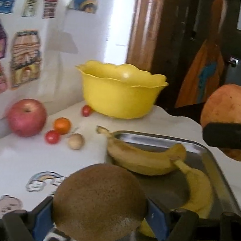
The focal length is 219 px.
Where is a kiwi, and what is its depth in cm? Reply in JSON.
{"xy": [100, 203], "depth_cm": 12.6}
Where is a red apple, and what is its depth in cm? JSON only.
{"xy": [26, 118], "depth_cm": 34.0}
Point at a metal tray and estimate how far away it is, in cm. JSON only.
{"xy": [160, 140], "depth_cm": 40.3}
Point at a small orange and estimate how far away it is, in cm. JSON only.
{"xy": [62, 125], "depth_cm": 38.8}
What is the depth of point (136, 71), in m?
0.56
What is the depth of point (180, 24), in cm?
64.2
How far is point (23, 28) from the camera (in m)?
0.31
